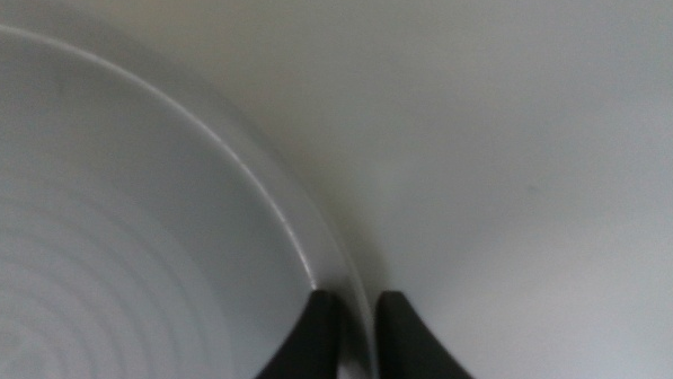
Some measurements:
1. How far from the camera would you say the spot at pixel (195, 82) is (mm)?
It's roughly 115 mm from the lens.
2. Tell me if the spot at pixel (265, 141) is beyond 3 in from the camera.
yes
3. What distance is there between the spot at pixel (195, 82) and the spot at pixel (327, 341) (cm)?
Just about 6.4 cm.
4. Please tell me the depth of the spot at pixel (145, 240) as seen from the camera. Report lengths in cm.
The depth is 11.6 cm.
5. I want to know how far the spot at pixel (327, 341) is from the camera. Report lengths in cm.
About 9.2 cm.
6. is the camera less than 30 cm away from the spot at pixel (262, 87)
yes
